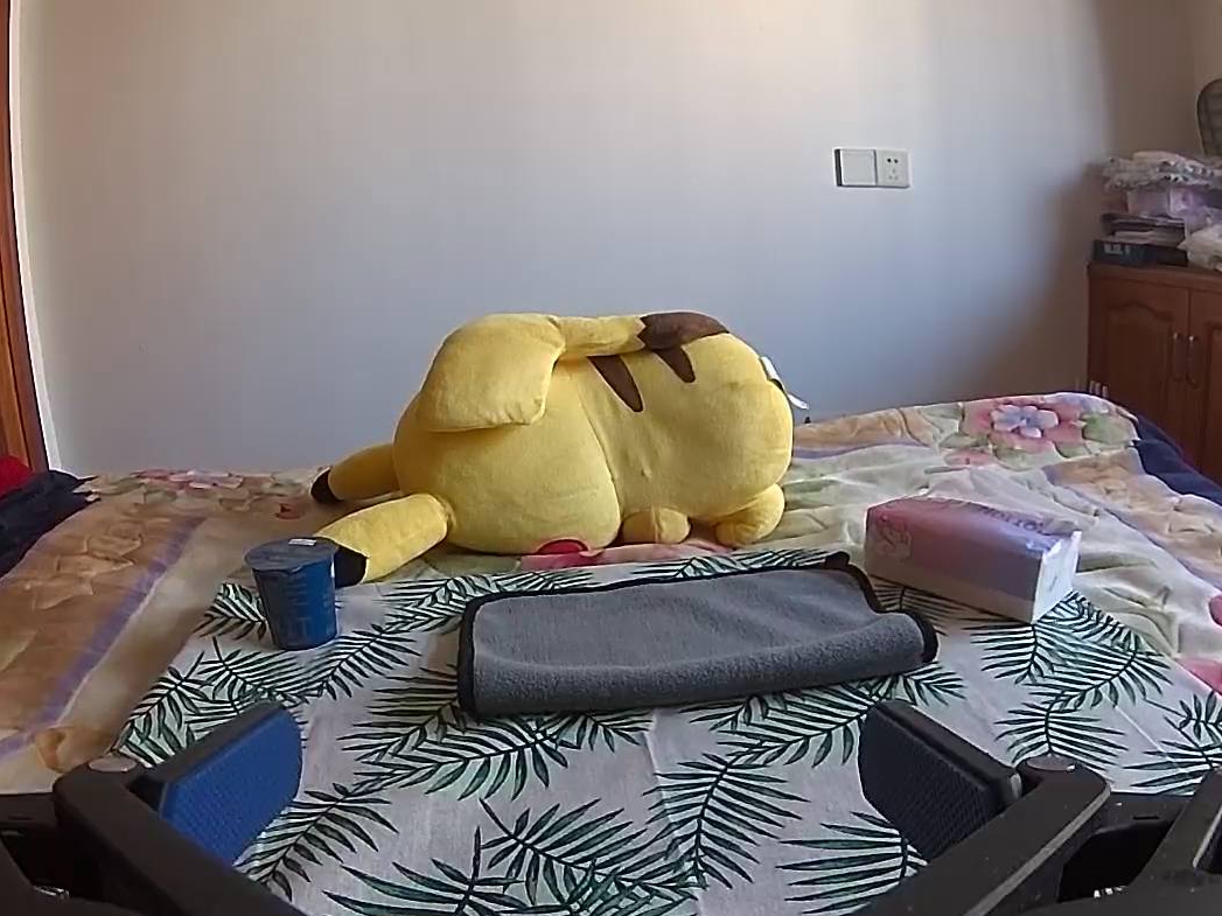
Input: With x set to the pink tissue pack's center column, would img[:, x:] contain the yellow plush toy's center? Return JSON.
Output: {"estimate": "no"}
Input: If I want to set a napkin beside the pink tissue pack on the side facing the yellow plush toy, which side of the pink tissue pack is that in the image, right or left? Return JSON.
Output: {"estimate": "left"}
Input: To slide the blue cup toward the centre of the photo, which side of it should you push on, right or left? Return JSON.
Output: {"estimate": "left"}
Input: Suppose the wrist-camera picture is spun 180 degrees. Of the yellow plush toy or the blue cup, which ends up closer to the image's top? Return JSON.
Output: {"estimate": "the blue cup"}
